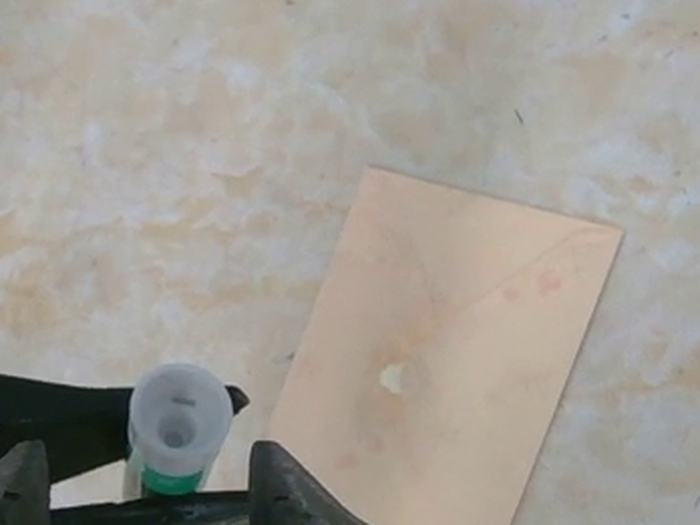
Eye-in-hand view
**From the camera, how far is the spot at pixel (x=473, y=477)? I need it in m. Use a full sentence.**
The spot at pixel (x=473, y=477) is at a depth of 0.370 m.

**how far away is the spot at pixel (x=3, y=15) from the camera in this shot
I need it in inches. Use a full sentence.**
Measured from the camera, the spot at pixel (x=3, y=15) is 19.8 in away.

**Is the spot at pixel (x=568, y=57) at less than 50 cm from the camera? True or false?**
True.

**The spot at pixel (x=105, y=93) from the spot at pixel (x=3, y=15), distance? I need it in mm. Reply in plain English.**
Straight-line distance, the spot at pixel (x=105, y=93) to the spot at pixel (x=3, y=15): 98 mm.

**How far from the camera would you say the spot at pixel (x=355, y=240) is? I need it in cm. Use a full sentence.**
The distance between the lens and the spot at pixel (x=355, y=240) is 40.8 cm.

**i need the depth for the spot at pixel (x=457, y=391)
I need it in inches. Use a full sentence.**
The z-distance from the camera to the spot at pixel (x=457, y=391) is 15.0 in.

